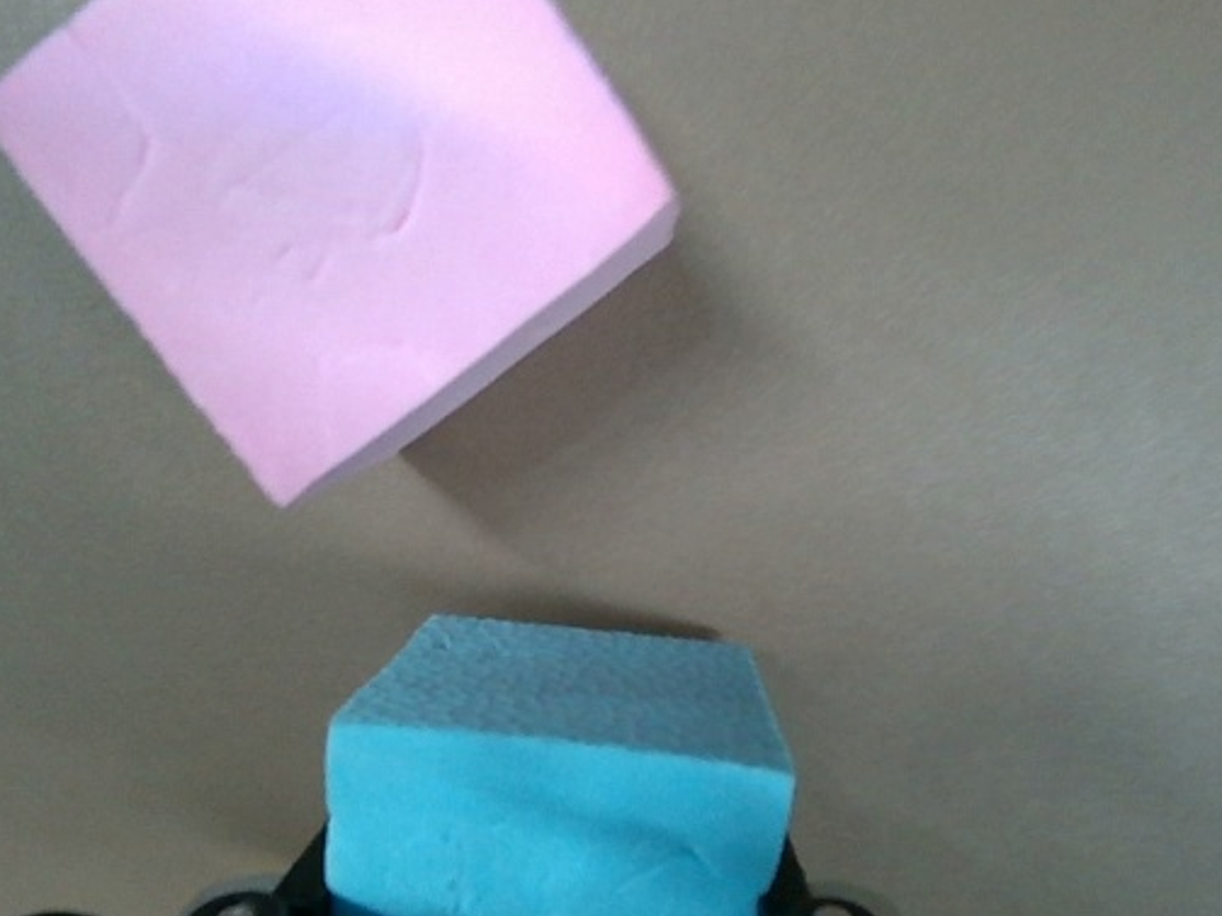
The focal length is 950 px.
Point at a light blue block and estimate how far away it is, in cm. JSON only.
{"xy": [559, 798], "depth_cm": 11.6}
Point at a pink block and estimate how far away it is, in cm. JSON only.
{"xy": [329, 142], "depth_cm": 11.2}
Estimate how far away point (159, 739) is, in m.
0.187
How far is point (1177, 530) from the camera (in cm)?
17.8
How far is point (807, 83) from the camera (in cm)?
16.6
